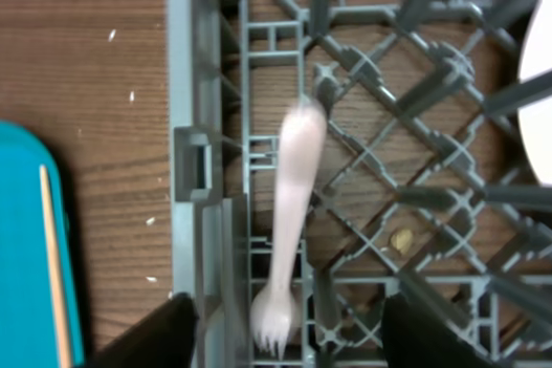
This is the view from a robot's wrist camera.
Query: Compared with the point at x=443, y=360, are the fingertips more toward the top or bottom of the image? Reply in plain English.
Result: The fingertips are nearer the top of the image than the point at x=443, y=360.
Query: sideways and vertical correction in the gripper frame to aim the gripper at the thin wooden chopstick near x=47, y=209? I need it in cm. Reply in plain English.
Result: To center the thin wooden chopstick near x=47, y=209 on the tool axis, the gripper moves 16.0 centimetres left and 3.4 centimetres down.
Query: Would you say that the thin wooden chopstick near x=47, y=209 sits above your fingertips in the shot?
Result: Yes.
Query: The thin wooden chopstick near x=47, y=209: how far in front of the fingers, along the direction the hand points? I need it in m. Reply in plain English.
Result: Depth-wise, along the approach, the thin wooden chopstick near x=47, y=209 lies in front of the fingers by 0.124 metres.
